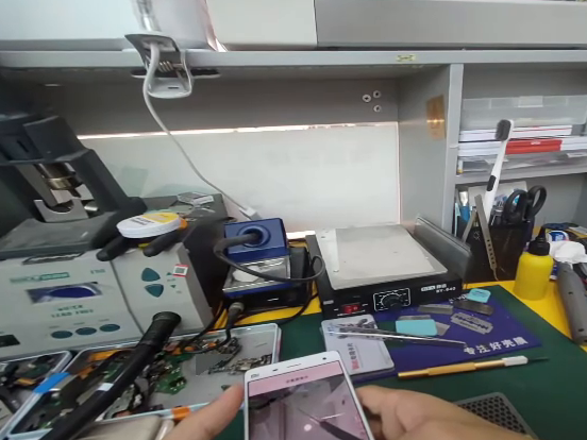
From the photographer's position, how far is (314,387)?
23.0 centimetres

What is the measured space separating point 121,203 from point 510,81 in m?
0.530

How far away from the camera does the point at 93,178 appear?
1.252 ft

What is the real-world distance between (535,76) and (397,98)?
7.86 inches

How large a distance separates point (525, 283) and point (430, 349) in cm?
16.0

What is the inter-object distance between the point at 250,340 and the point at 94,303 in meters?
0.144

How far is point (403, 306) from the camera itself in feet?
1.158

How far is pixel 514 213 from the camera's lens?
330mm

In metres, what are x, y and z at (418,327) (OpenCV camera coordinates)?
(0.126, 0.145, 0.325)

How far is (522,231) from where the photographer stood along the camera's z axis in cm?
36.2

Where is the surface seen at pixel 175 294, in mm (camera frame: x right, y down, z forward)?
(-103, 91, 350)

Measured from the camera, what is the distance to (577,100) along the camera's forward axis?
34.7 cm

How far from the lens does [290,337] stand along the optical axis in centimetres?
35.5

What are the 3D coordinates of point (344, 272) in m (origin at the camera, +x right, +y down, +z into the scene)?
(0.059, 0.078, 0.377)

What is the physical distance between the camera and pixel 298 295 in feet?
1.276

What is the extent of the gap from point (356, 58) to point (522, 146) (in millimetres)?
233

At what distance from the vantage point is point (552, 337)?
279mm
